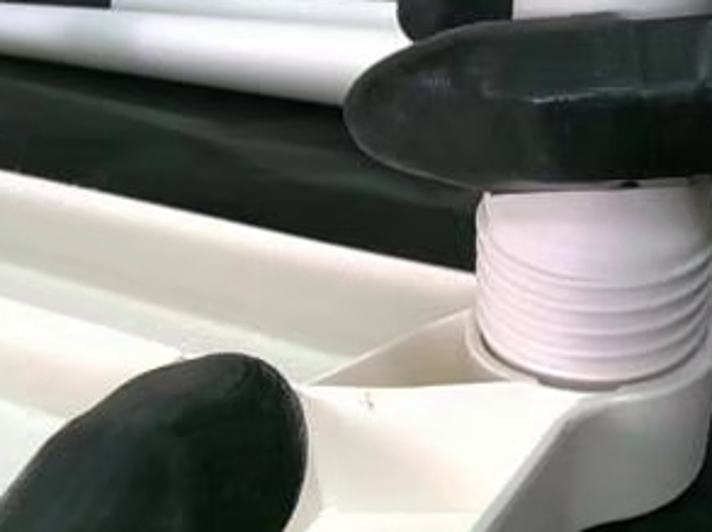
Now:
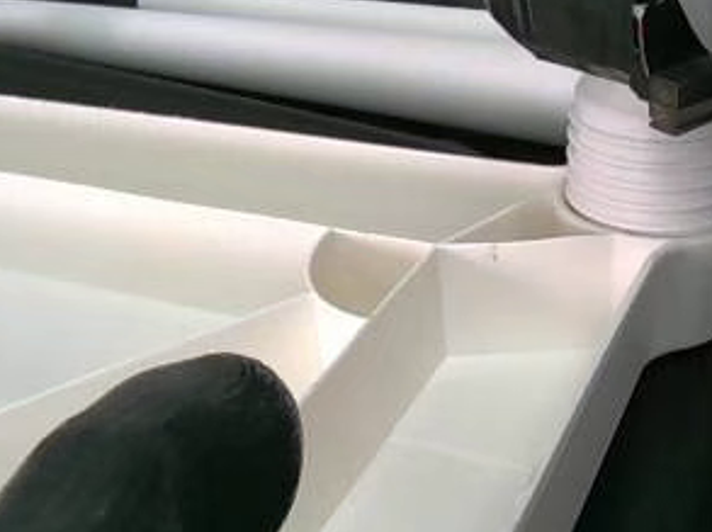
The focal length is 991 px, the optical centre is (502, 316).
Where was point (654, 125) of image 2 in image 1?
moved
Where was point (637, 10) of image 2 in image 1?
moved
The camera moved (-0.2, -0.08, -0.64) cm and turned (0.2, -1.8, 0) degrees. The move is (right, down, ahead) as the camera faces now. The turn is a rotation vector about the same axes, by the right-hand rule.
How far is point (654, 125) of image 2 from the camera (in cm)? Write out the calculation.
Same point in image 1: it moved, so can't triangulate
Estimated depth ≈ 22.3 cm
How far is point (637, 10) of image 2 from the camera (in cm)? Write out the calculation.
Same point in image 1: it moved, so can't triangulate
Estimated depth ≈ 21.1 cm
